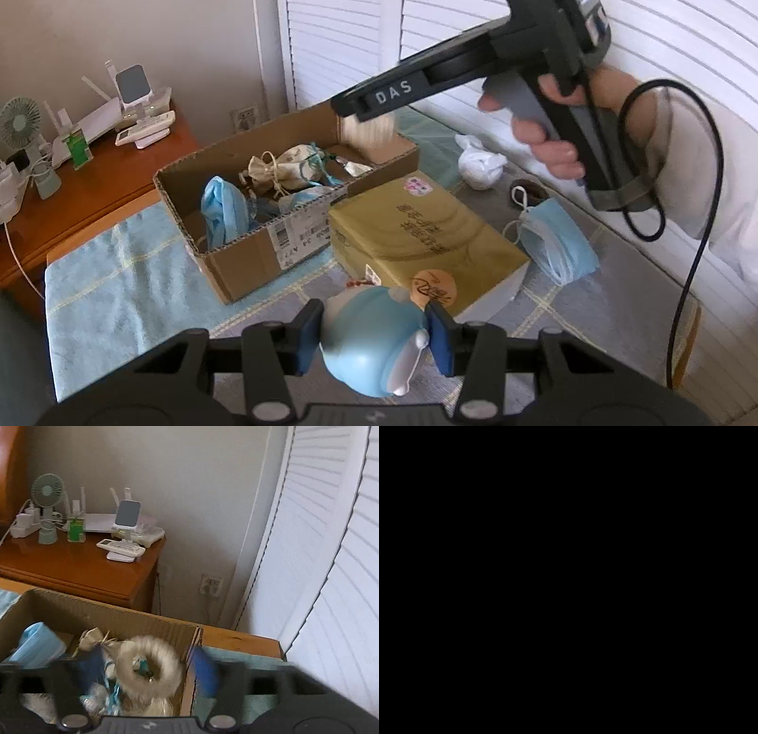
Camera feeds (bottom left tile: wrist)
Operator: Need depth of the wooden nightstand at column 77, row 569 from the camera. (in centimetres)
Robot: 57.6 cm
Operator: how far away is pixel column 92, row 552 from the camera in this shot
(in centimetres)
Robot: 66.0 cm
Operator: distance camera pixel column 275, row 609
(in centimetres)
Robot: 59.8 cm
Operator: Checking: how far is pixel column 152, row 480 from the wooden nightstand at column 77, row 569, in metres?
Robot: 0.410 m
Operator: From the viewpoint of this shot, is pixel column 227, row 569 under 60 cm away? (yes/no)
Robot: no
